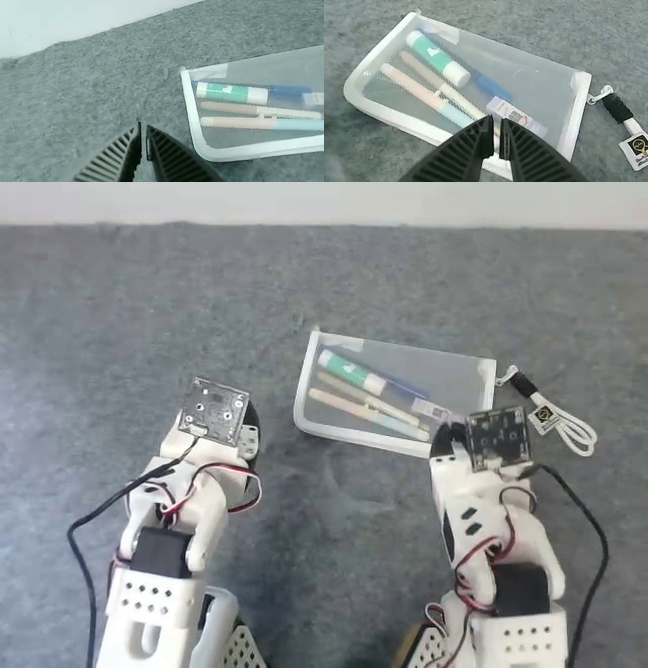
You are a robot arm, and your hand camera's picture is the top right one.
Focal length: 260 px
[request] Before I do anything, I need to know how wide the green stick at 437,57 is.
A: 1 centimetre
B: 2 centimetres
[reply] B
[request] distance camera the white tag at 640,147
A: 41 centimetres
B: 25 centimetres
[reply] B
